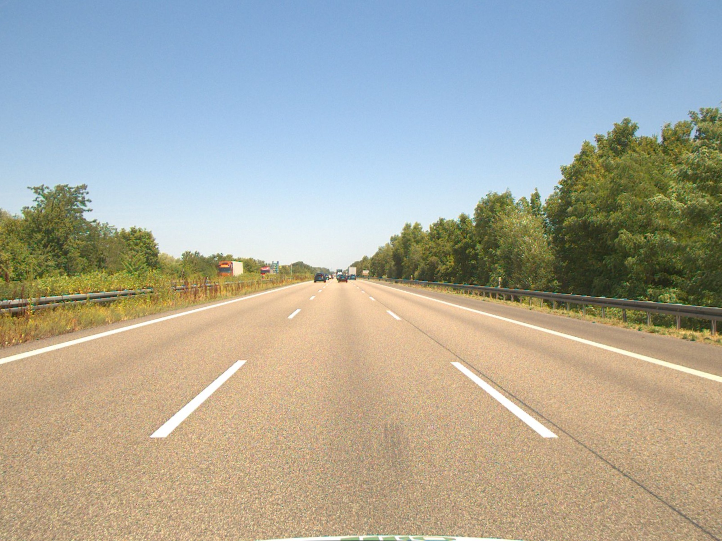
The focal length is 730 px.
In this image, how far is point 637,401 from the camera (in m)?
9.14

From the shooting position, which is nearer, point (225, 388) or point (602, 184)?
point (225, 388)

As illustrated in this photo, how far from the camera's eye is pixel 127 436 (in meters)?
6.87

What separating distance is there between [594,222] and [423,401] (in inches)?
1103

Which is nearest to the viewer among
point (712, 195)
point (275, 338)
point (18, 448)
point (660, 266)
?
point (18, 448)

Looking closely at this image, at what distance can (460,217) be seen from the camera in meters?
76.6

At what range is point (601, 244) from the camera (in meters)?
38.4

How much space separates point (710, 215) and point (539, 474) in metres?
21.7

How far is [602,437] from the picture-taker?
703 centimetres

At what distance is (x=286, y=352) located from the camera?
47.1 feet

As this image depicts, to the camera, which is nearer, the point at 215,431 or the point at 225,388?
the point at 215,431

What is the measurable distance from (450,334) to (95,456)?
13631 mm

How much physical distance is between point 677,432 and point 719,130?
61.8 ft

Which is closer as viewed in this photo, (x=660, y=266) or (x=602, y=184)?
(x=660, y=266)

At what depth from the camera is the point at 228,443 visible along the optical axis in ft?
22.0

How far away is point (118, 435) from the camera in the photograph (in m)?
6.97

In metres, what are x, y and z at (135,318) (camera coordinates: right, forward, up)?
(-7.43, 23.96, -1.51)

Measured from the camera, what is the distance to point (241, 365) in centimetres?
1231

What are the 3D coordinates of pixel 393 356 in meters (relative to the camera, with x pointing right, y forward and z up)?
(0.63, 14.04, -1.57)

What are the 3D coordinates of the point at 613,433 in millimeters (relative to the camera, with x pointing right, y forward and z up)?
(2489, 7191, -1532)

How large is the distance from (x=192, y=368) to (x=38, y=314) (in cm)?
869

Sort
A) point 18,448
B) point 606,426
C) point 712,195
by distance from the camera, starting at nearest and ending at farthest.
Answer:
point 18,448 < point 606,426 < point 712,195

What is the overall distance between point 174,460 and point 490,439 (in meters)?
2.91
